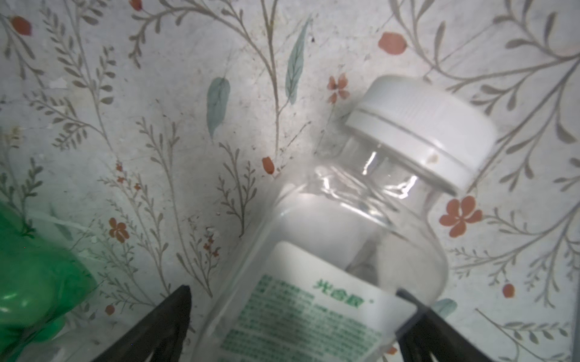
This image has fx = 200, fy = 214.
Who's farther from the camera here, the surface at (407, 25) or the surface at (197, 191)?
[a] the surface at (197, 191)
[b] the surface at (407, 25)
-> [a]
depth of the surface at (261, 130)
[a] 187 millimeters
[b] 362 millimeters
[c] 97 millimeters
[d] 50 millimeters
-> [c]
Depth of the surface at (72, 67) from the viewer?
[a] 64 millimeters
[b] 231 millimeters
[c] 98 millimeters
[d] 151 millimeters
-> [c]
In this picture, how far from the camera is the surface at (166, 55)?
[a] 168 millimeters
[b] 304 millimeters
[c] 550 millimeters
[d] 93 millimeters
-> [d]
